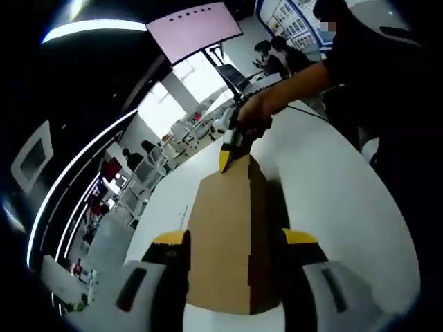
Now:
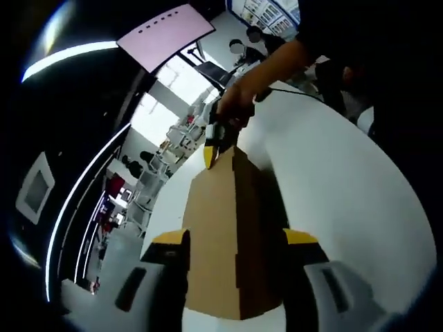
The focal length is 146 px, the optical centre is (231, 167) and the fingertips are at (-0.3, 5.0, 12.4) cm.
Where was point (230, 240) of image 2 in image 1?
[241, 243]
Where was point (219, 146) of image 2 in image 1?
[235, 153]
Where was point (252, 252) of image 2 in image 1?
[258, 254]
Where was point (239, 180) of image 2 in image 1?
[253, 189]
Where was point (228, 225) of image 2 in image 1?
[241, 229]
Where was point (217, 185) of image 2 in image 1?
[229, 190]
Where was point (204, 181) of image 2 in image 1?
[214, 184]
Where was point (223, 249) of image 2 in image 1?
[234, 251]
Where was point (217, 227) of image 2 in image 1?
[228, 230]
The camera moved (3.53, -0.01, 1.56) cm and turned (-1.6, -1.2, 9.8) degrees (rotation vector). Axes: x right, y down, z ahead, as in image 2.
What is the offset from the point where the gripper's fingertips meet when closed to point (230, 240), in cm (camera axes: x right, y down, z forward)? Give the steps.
Match in image 1: (241, 243)
Lens distortion: too large to triangulate
Depth by eye ≈ 16.3 cm
Right of the camera ≈ -0.1 cm
Down from the camera ≈ 8.9 cm
From the fingertips = (right, down, depth) - fingertips = (-0.1, 8.9, 16.3) - (-0.3, 5.0, 12.4) = (0.2, 3.9, 3.9) cm
Would the fingertips close on that exact spot? no
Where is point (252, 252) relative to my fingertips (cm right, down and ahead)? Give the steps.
Match in image 1: (258, 254)
Lens distortion: too large to triangulate
Depth by eye ≈ 15.9 cm
Right of the camera ≈ 2.6 cm
Down from the camera ≈ 10.5 cm
From the fingertips = (right, down, depth) - fingertips = (2.6, 10.5, 15.9) - (-0.3, 5.0, 12.4) = (2.9, 5.5, 3.5) cm
Would the fingertips close on that exact spot? no
